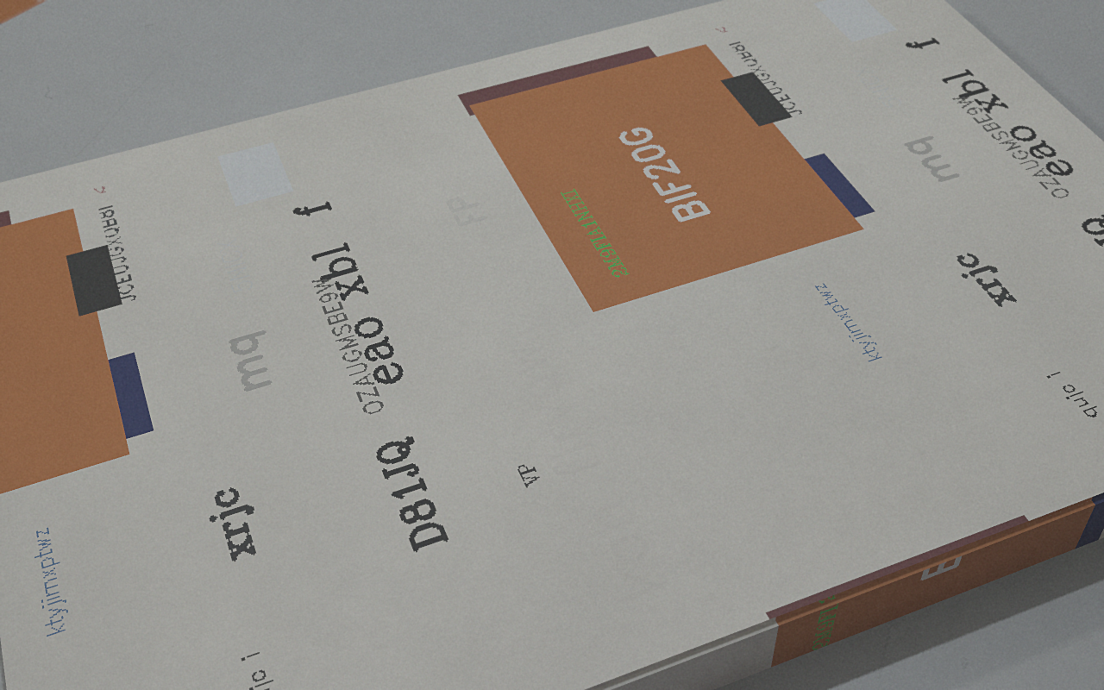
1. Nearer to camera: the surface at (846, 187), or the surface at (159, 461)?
surface at (159, 461)
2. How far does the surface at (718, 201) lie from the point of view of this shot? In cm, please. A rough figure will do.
26
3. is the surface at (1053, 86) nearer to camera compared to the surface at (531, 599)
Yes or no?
no
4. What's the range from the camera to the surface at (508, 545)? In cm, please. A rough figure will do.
21
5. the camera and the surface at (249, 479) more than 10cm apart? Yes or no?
yes
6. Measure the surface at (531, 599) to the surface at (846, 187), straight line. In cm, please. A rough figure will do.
11
